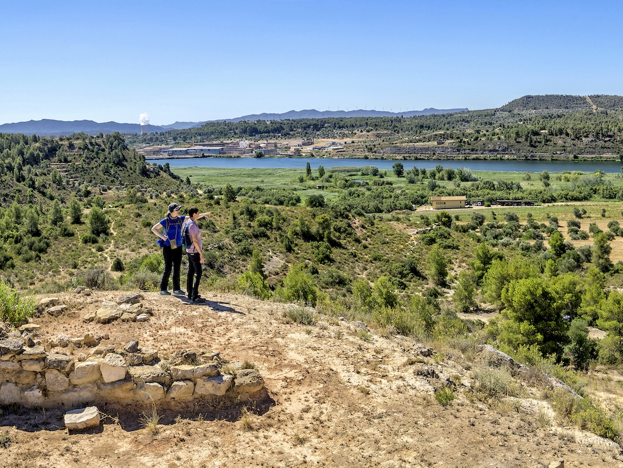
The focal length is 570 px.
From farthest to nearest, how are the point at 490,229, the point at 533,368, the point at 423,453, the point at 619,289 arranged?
the point at 490,229 → the point at 619,289 → the point at 533,368 → the point at 423,453

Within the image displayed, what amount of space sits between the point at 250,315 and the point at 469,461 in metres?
5.81

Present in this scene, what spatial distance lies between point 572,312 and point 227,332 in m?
22.4

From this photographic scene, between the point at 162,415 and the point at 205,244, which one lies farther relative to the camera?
the point at 205,244

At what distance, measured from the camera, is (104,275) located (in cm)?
1517

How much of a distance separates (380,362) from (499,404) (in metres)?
2.11

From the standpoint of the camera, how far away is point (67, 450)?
23.7 feet

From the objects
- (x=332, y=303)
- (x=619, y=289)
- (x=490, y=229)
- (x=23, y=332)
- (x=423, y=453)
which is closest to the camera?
(x=423, y=453)

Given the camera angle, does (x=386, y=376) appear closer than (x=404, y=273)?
Yes

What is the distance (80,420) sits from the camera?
7547 millimetres

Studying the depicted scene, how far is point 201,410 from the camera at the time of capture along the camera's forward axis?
7.91 metres

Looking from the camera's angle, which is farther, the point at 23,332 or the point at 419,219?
the point at 419,219

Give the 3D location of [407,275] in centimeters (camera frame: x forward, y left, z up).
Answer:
(3907, -670, -288)

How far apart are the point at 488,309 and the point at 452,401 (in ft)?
84.6

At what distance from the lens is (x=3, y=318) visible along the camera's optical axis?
9.79m

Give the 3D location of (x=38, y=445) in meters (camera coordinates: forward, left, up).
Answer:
(7.30, 3.22, -2.53)

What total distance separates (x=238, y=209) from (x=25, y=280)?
19.0 metres

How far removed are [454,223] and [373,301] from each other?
43.2 metres

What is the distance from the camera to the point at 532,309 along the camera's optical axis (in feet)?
72.6

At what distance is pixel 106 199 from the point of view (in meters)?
76.5

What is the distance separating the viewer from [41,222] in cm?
4446

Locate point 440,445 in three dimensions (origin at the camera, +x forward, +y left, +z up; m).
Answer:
(7.25, -1.67, -2.72)

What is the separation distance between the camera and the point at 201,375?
315 inches
